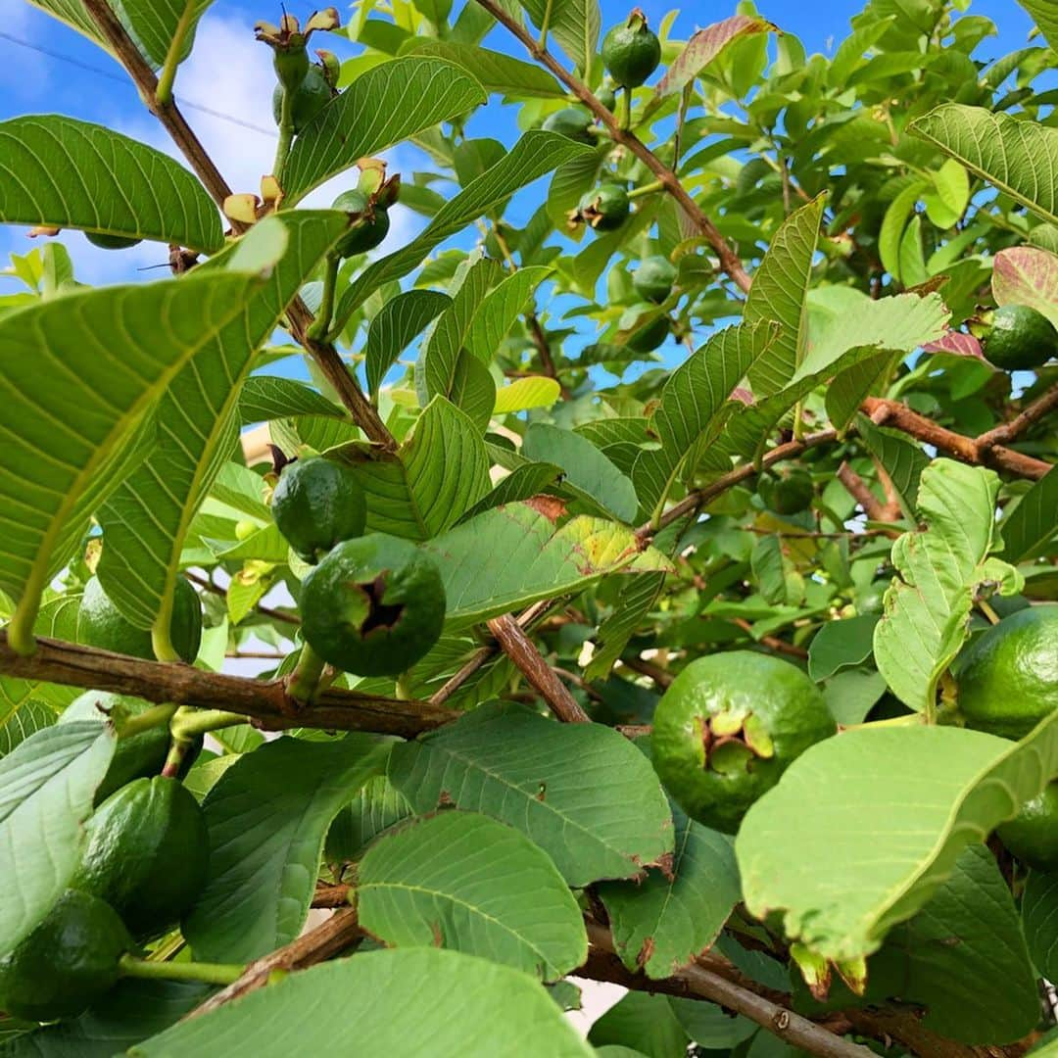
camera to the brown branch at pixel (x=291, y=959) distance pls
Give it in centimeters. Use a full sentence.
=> Measured from the camera, the brown branch at pixel (x=291, y=959) is 33.4 centimeters away.
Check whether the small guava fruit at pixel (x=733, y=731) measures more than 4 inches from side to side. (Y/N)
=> N
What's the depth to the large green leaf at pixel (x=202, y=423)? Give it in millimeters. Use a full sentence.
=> The depth of the large green leaf at pixel (x=202, y=423) is 353 millimeters.
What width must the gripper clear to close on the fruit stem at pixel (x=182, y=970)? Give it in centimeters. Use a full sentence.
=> To grasp the fruit stem at pixel (x=182, y=970), the gripper must open about 0.4 centimeters.
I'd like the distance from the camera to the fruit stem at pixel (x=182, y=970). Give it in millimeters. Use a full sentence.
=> The camera sees the fruit stem at pixel (x=182, y=970) at a depth of 350 millimeters.
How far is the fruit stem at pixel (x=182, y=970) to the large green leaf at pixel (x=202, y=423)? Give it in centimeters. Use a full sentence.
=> The 3D distance between the fruit stem at pixel (x=182, y=970) and the large green leaf at pixel (x=202, y=423) comes to 13.1 centimeters.
